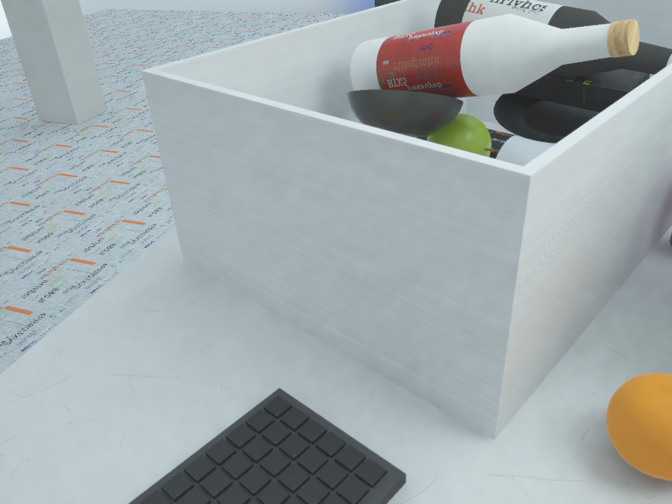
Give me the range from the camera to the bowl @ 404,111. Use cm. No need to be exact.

It's roughly 60 cm from the lens.

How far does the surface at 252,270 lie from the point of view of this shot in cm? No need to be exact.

Close to 59 cm.

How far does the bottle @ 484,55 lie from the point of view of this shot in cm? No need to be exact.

58 cm from the camera.

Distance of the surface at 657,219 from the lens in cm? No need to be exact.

I'd estimate 63 cm.

